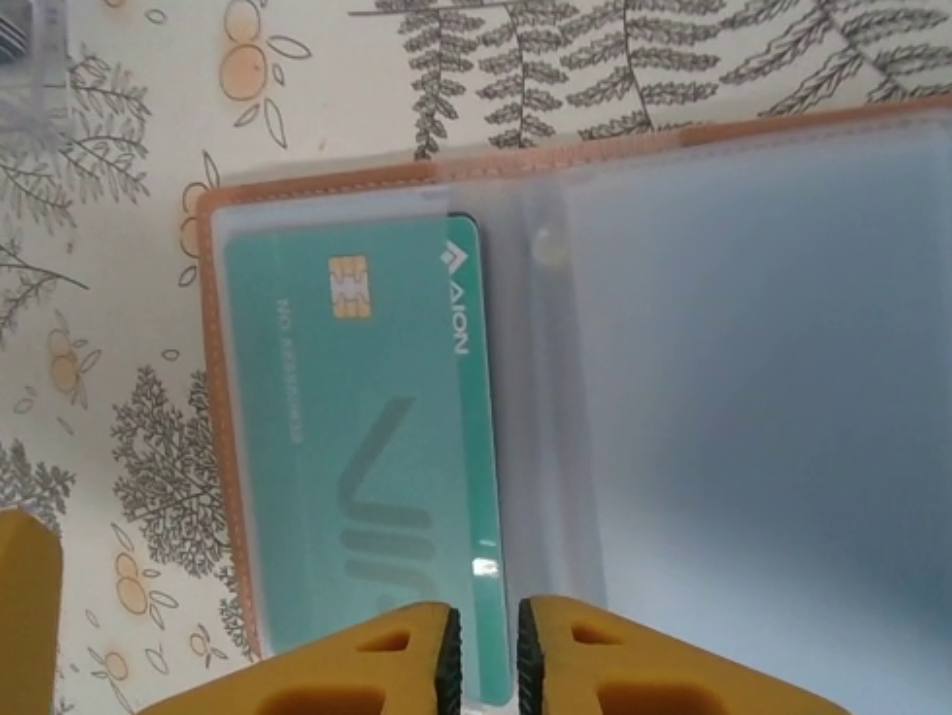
Query: does the gripper's pointing line pass within 3 cm of the wallet
Result: no
Query: Side of the teal card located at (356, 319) with respect to the end effector: left or right?
Result: left
Query: What is the depth value of the wallet in centimeters?
Result: about 11.4 cm
Query: Would the gripper still be short of the teal card after advancing 3 cm in the direction it points?
Result: yes
